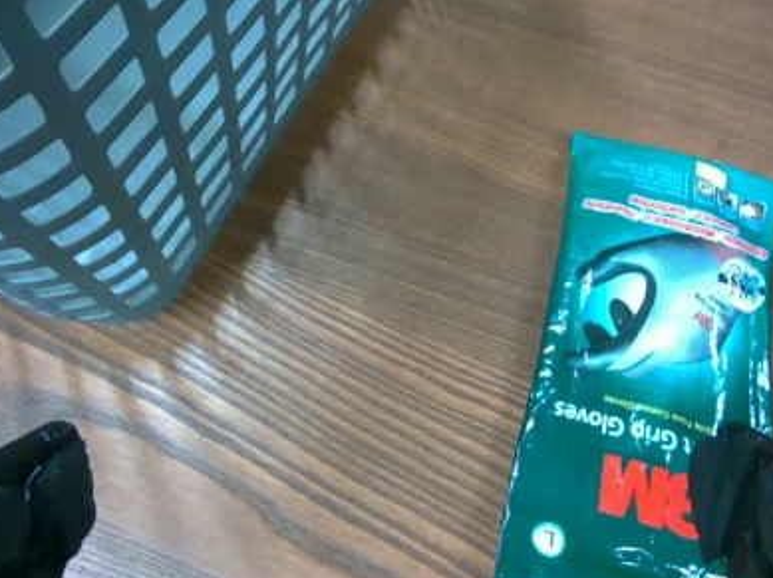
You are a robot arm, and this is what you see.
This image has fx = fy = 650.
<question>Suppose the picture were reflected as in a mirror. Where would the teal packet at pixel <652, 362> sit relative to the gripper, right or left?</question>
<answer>left</answer>
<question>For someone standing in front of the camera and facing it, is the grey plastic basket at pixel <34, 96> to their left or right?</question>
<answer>right</answer>
